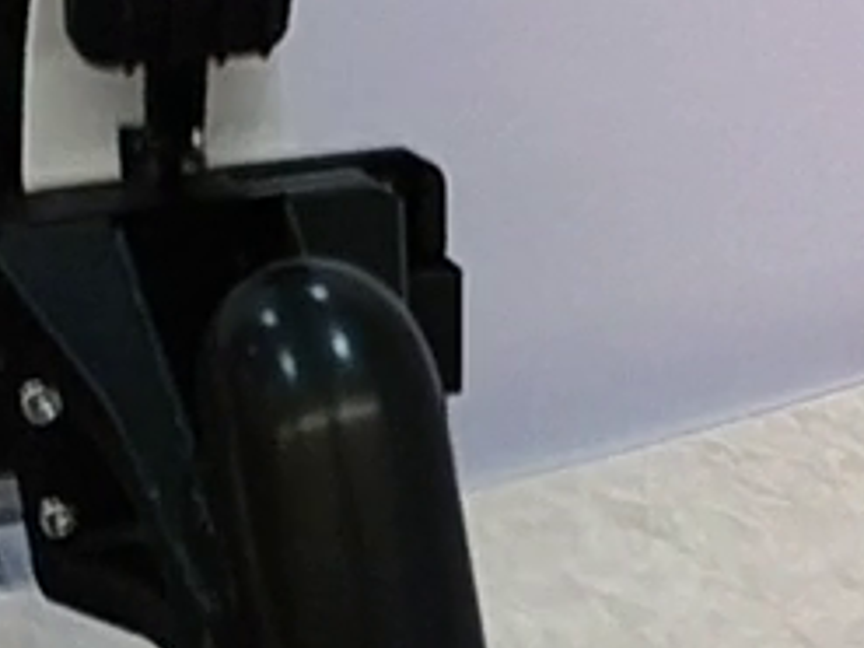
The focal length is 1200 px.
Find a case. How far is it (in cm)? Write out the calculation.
Location: (348, 541)
Opposite edges: (237, 568), (464, 528)
Span in the image = √((464 − 237)² + (568 − 528)²) = 230 px
Actual span ≈ 2.5 cm
Distance = focal length × actual span / span in the image = 1200 × 2.5 / 230 = 13.0 cm
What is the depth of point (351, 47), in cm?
66.0
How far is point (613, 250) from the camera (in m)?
0.77
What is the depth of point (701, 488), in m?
0.74
